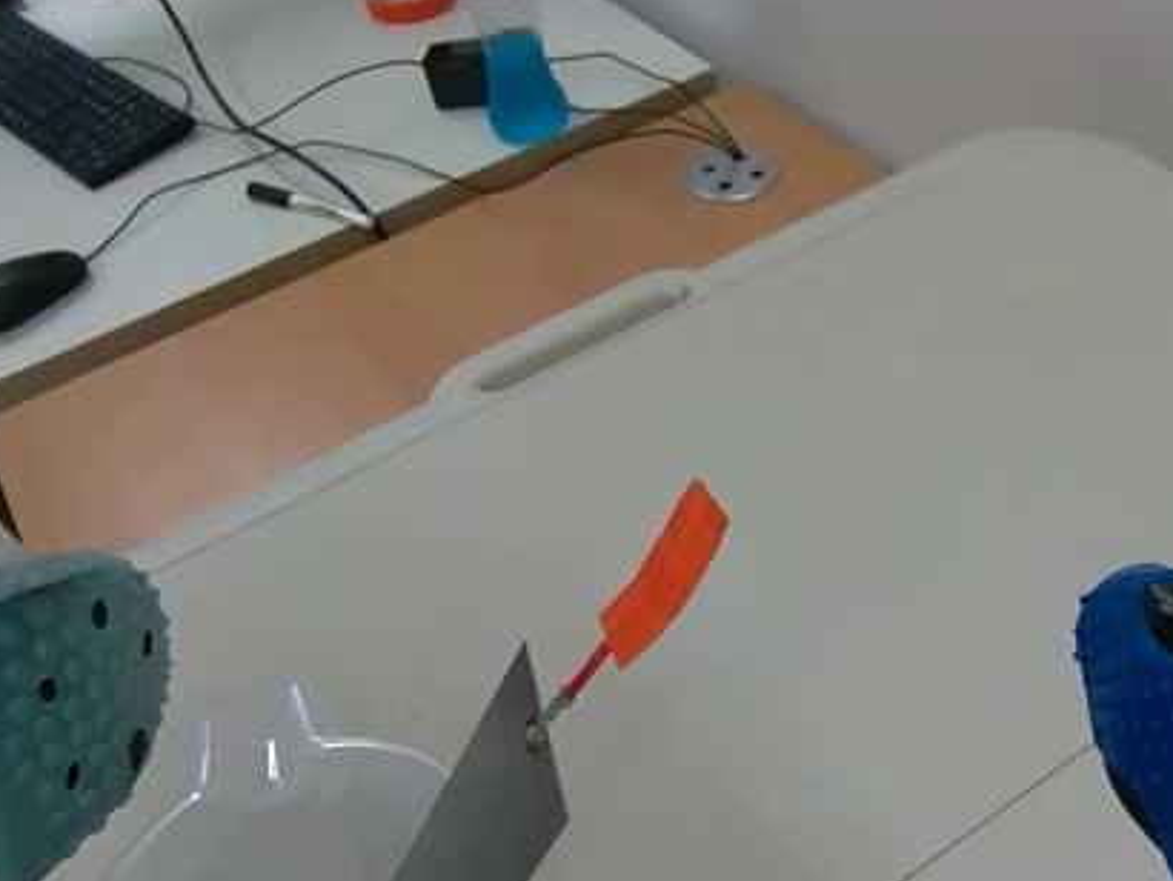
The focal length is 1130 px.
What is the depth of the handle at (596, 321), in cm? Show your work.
True size ≈ 12.8 cm
Endpoints: (436, 399), (697, 274)
Size in pixels = √((697 − 436)² + (399 − 274)²) = 289 px
Depth = focal length × true size / size in pixels = 1130 × 12.8 / 289 = 50.0 cm
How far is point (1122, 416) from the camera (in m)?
0.427
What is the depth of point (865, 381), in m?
0.450
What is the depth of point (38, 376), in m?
0.833
